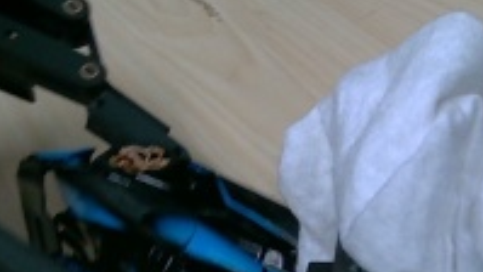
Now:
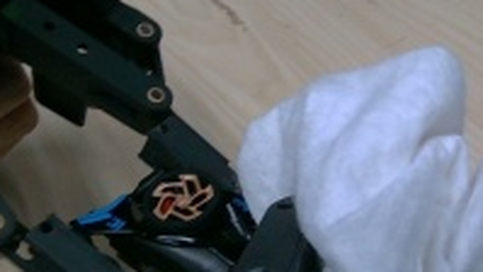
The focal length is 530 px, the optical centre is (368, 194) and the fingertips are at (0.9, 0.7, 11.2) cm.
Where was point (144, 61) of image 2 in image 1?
[78, 39]
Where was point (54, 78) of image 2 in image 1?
out of view
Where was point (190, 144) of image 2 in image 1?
[128, 115]
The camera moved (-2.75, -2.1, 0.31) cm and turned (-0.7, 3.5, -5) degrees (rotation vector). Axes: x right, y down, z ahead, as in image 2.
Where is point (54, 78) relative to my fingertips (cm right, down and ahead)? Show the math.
In image 1: out of view, so can't triangulate
Estimated depth ≈ 16.0 cm
Right of the camera = (x − centre x) × depth ÷ focal length = (54 − 368) × 16.0 ÷ 530 = -9.5 cm
Down from the camera = (y − centre y) × depth ÷ focal length = (78 − 194) × 16.0 ÷ 530 = -3.5 cm
Offset = (right, down, depth) − fingertips = (-9.5, -3.5, 16.0) − (0.9, 0.7, 11.2) = (-10.4, -4.2, 4.8) cm
Is that point where the fingertips would close? no
